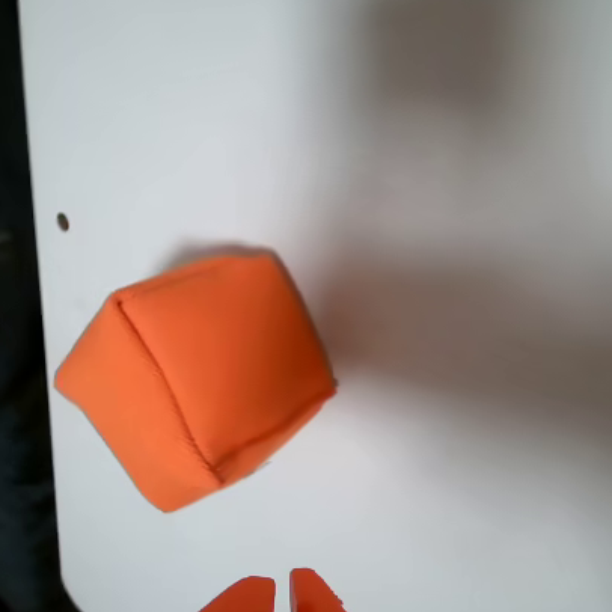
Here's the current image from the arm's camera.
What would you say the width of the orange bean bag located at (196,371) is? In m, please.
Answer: 0.075 metres
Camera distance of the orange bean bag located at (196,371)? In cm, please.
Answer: 13.6 centimetres
